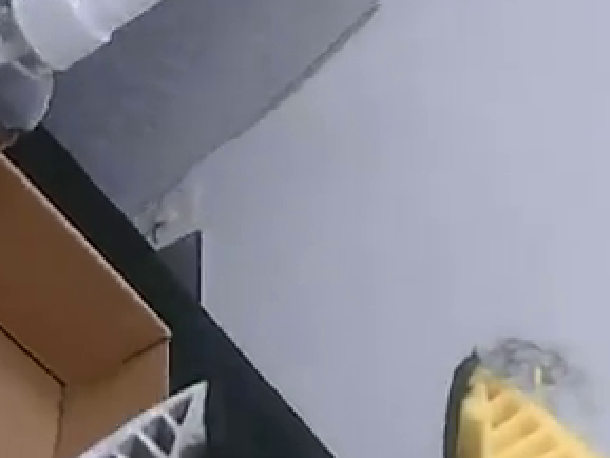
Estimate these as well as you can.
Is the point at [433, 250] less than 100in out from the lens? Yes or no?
Yes.

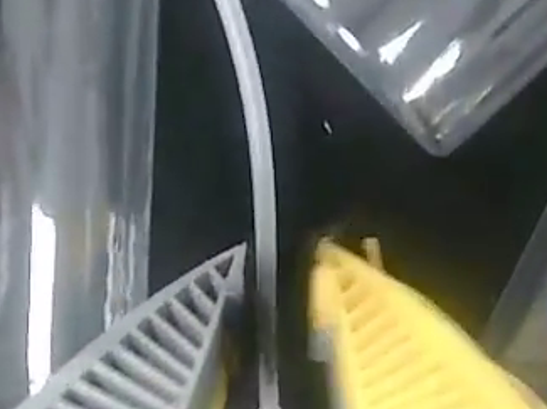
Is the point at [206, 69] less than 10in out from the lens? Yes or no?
Yes.

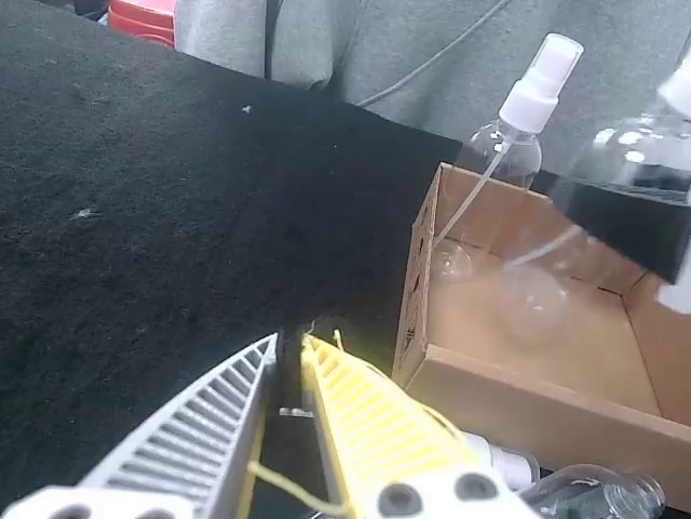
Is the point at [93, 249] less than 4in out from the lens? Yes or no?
No.

